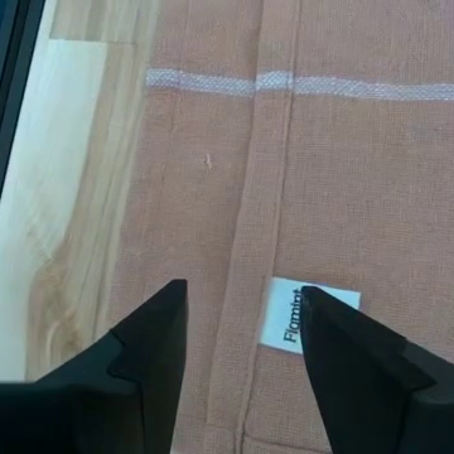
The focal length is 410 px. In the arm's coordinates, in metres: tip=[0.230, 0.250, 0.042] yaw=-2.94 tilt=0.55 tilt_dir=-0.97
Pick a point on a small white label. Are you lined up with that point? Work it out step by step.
Small white label: pixel (280, 320)
Spot straight below the gripper: (262, 296)
Offset right in the image: about 0.007 m
Offset up in the image: about -0.010 m
Image right, in the arm's axes = (cos(yaw), sin(yaw)) = (cos(-2.94), sin(-2.94)) = (-0.980, -0.200)
Image up, in the arm's axes = (-sin(yaw), cos(yaw)) = (0.200, -0.980)
Move = offset right * image right + offset up * image up = 0.007 * (-0.980, -0.200) + (-0.010) * (0.200, -0.980) = (-0.009, 0.008) m
Target = tip + move = (0.230, 0.250) + (-0.009, 0.008) = (0.221, 0.258) m
Length of the move = sqrt((-0.009)^2 + 0.008^2) = 0.012 m
Lined up (within 0.02 m)? 0.012 < 0.02, so yes
